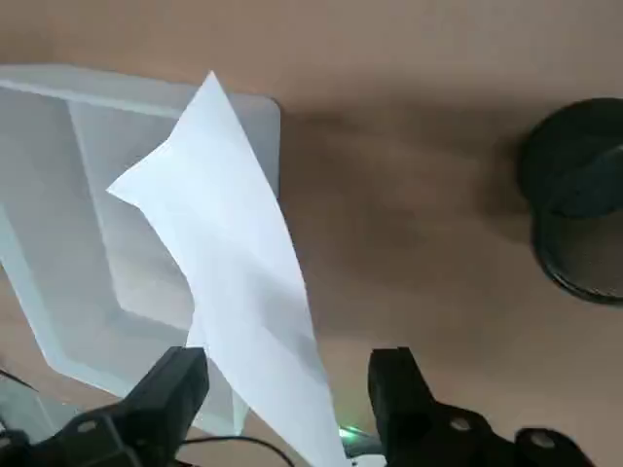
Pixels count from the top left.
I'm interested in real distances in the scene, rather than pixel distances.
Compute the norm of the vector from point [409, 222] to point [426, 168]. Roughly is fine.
48 millimeters.

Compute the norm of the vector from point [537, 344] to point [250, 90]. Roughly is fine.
326 millimeters.

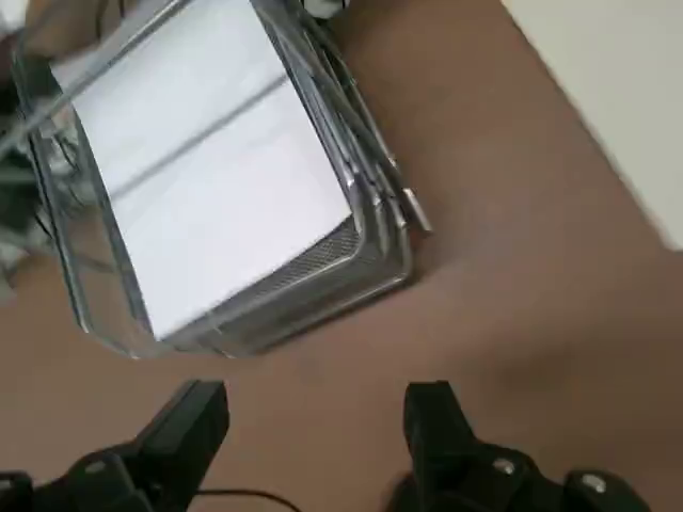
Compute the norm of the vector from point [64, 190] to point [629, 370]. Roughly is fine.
551 millimeters.

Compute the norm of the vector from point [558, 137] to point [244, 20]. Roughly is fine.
307 millimeters.

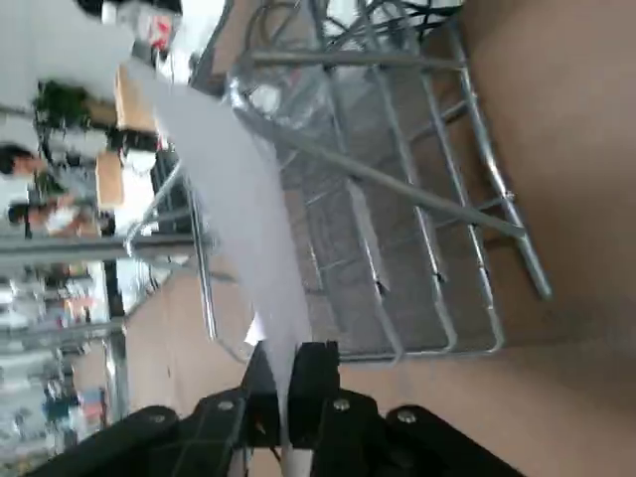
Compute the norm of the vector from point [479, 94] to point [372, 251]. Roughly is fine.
237 millimeters.

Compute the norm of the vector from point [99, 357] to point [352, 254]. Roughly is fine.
2625 millimeters.

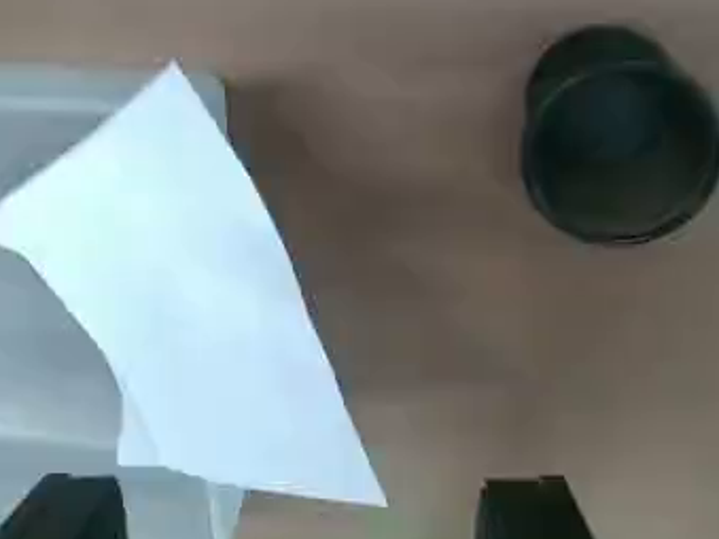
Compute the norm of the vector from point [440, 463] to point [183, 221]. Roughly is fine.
292 millimeters.

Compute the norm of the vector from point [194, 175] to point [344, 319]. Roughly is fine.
205 millimeters.

